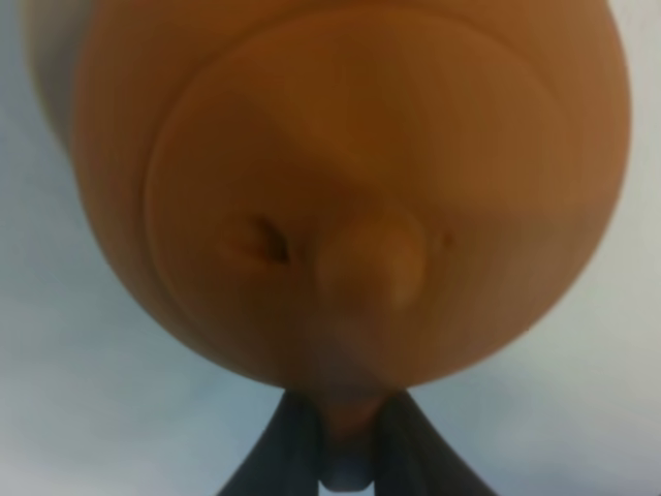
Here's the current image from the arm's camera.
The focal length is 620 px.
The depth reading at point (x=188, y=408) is 225 mm.
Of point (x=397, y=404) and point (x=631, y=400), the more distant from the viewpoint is point (x=631, y=400).
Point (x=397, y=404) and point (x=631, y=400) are 179 mm apart.
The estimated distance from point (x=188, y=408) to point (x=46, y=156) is 108 mm.
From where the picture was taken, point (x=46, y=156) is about 155 mm away.
